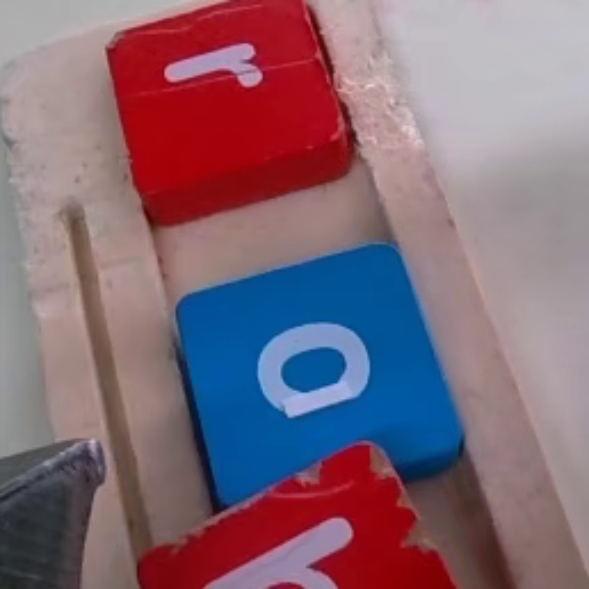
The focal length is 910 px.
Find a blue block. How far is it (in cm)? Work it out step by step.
Pixel: (309, 357)
Opposite edges: (195, 411), (432, 350)
Size in pixels = √((432 - 195)² + (411 - 350)²) = 245 px
Real size ≈ 3.2 cm
Depth = focal length × real size / size in pixels = 910 × 3.2 / 245 = 11.9 cm
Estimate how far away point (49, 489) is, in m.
0.086
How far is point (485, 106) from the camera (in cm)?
14.4
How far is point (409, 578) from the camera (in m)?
0.102
